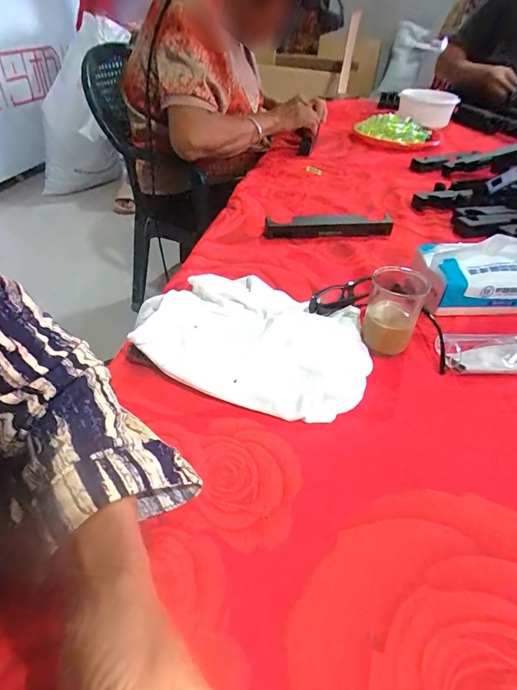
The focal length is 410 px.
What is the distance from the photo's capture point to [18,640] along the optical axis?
0.747 feet

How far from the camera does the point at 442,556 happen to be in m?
0.269

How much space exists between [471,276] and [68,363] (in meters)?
0.408

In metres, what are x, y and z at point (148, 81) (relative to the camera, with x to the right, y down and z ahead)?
(-0.227, -0.542, 0.834)

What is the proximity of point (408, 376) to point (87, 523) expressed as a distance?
308 mm

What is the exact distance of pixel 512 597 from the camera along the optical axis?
0.826 feet

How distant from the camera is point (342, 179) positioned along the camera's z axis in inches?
31.66

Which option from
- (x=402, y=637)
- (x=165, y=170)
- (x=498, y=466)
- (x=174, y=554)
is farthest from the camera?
(x=165, y=170)

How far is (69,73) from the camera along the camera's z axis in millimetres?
1827

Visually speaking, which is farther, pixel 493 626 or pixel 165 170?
pixel 165 170

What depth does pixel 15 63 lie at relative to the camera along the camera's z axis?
174.8 centimetres

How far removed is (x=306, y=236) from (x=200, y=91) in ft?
1.255

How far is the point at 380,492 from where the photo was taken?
302 mm

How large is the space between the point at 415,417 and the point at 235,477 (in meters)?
0.167

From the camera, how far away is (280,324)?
0.404 m

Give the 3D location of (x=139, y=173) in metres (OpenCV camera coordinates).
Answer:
(-0.287, -0.412, 0.975)

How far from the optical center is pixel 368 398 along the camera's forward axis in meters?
0.372

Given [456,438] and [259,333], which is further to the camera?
[259,333]

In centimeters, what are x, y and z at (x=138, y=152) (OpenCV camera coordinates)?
(-28.1, -45.1, 94.9)

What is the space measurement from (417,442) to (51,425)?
0.920 feet

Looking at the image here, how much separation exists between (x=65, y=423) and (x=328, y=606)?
0.206m

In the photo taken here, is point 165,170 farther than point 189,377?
Yes

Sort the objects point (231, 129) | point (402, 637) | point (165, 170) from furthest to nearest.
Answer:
point (165, 170), point (231, 129), point (402, 637)
